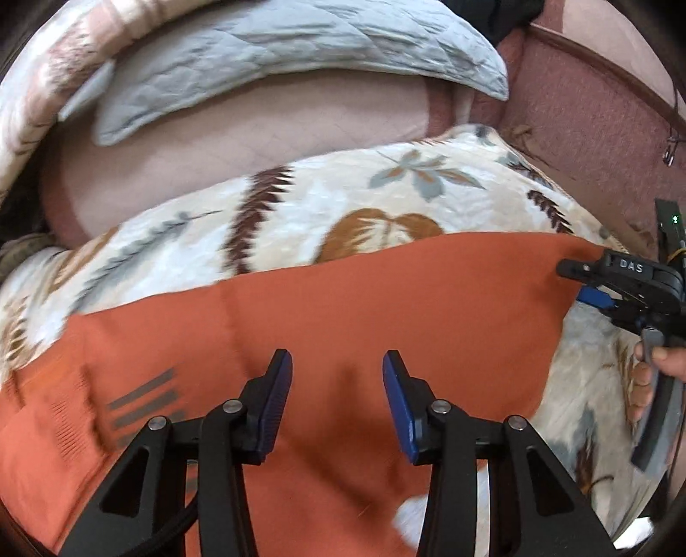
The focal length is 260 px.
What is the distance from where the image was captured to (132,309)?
0.17m

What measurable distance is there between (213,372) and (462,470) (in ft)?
0.49

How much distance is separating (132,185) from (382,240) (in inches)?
13.80

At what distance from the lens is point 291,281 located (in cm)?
19.3

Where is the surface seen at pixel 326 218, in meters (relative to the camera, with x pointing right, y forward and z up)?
(-0.011, 0.254, 0.068)

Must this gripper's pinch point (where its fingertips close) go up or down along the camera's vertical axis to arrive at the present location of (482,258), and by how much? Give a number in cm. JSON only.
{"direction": "up", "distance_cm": 5.9}

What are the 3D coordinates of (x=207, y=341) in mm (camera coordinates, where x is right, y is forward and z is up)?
(-87, 160, -36)

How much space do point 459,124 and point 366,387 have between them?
0.55m

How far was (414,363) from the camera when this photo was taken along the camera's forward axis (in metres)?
0.15

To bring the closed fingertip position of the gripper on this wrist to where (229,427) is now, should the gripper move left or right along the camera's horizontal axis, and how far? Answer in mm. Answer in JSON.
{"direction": "left", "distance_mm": 33}

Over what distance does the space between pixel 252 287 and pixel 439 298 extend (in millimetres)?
136

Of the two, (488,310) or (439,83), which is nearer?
(488,310)

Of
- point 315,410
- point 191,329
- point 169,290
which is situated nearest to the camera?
point 315,410

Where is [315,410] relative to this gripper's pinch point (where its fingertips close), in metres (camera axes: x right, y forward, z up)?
(-0.012, 0.006, -0.034)

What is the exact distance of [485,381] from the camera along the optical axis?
0.462 ft

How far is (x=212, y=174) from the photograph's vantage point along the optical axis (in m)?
0.33

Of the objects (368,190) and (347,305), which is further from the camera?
(368,190)

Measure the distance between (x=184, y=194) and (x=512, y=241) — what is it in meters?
0.41

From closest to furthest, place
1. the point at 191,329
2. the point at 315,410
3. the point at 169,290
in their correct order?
the point at 315,410
the point at 191,329
the point at 169,290

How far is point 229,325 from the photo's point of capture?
0.17 metres

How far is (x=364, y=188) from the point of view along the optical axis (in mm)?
291

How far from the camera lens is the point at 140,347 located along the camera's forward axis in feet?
0.50

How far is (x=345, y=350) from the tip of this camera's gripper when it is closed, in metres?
0.03

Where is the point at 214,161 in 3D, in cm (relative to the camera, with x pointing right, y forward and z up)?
(-17.4, 31.5, 17.8)

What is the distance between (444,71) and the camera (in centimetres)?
27.3

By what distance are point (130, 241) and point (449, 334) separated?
1.120 feet

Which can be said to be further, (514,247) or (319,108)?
(319,108)
